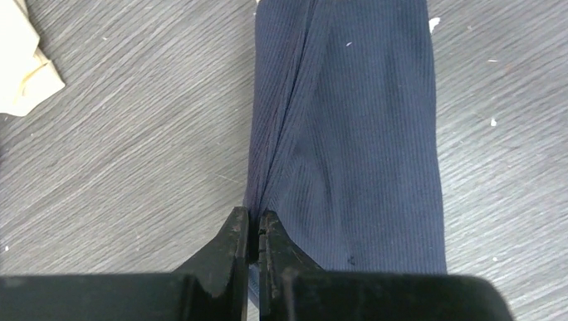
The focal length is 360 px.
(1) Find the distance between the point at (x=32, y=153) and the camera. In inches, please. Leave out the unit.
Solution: 9.2
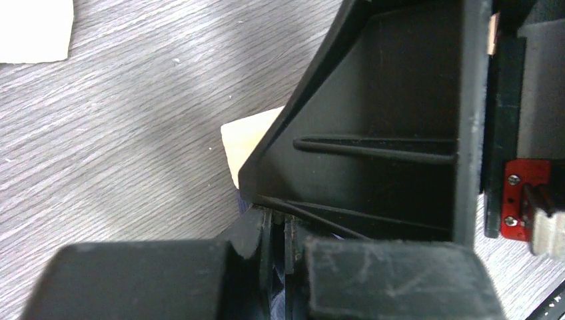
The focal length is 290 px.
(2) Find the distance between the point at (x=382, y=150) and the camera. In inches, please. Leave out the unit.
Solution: 3.0
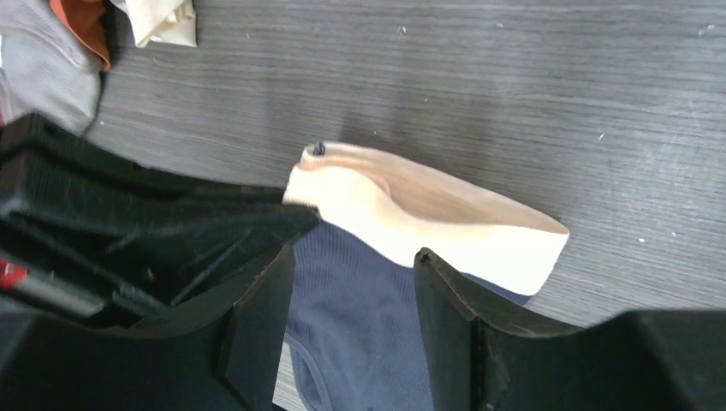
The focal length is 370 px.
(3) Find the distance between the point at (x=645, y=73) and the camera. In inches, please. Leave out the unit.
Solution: 5.8
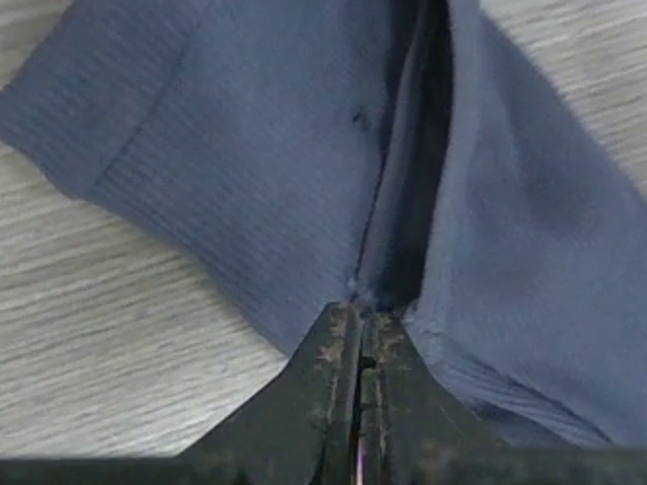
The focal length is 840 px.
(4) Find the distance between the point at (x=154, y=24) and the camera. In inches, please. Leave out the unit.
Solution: 7.2
